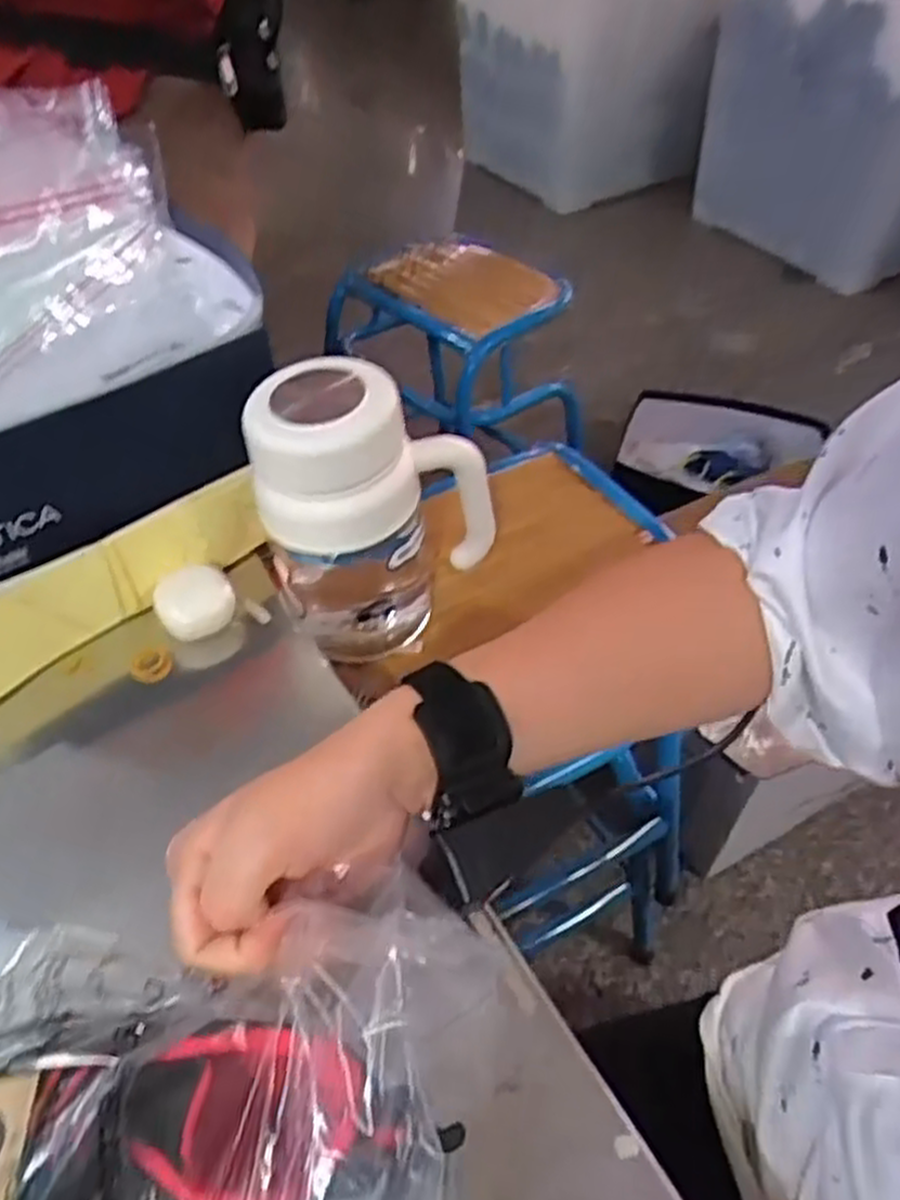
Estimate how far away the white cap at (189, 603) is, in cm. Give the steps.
Edges: (152, 603), (237, 603)
True size ≈ 5.2 cm
Apparent size = 237 - 152 = 85 px
Focal length ≈ 840 px
Distance from the camera = focal length · true size / apparent size = 840 · 5.2 / 85 = 51.4 cm
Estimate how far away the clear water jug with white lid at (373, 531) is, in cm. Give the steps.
Edges: (356, 357), (356, 663)
True size ≈ 19.1 cm
Apparent size = 663 - 357 = 306 px
Distance from the camera = focal length · true size / apparent size = 840 · 19.1 / 306 = 52.4 cm
